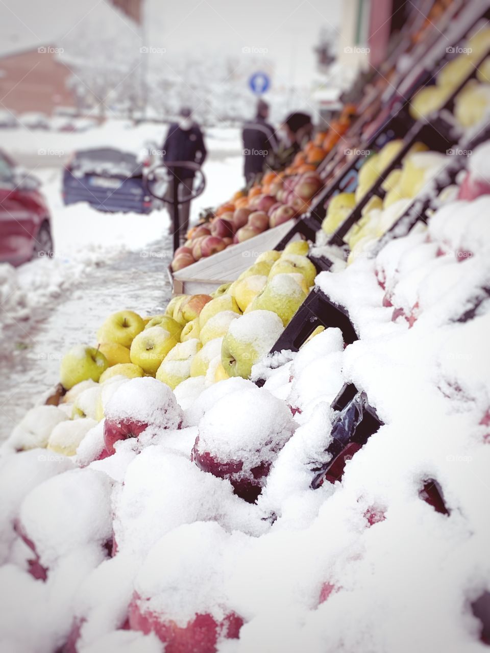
The yellow apple @ (x=151, y=348) from the green apple @ (x=249, y=342), distance? Use mm.
152
What depth does the camera see the spot at (x=481, y=456) at? Use mm.
560
which of the yellow apple @ (x=151, y=348) and the red apple @ (x=120, y=431) does the camera see from farther away
yellow apple
Depth to the green apple @ (x=249, y=342), please. Use mm.
879
